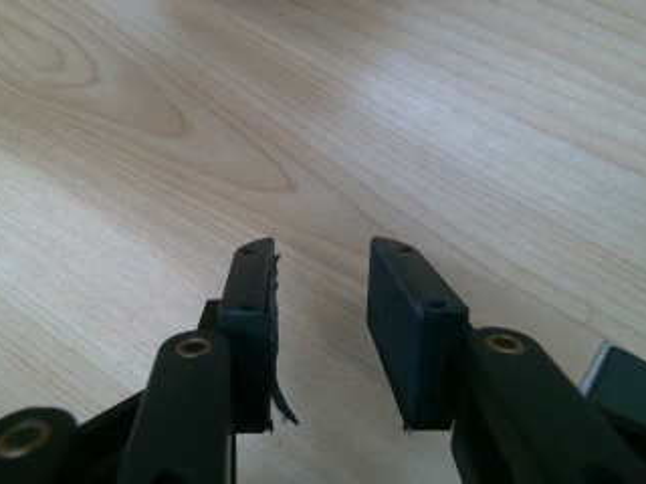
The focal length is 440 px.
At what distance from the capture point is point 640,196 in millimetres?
137

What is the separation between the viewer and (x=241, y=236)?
134 millimetres

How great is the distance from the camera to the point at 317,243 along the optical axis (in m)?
0.134

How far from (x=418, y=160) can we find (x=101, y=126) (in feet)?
0.337

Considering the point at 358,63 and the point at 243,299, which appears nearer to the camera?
the point at 243,299

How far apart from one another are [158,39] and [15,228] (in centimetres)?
7.8

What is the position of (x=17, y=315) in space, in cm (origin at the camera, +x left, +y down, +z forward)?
(9.6, 2.3, 13.0)

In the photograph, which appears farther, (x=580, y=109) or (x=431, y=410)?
(x=580, y=109)

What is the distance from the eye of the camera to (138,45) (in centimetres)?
14.2

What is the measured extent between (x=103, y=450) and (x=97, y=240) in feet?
0.291

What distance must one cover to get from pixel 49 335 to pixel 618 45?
0.198 m

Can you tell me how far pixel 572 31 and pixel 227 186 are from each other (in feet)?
0.389

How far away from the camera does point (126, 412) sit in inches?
2.54

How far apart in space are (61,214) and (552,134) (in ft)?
0.510

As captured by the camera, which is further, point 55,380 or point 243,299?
point 55,380

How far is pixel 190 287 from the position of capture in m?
0.132

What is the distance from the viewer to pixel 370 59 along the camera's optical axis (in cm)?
14.2

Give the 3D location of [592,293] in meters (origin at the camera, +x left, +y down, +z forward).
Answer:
(-0.077, 0.015, 0.133)

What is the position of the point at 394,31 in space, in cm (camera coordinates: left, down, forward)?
(-2.3, -6.8, 14.3)

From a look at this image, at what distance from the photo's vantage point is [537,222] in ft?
0.444

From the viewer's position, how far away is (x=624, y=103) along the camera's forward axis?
0.140 m
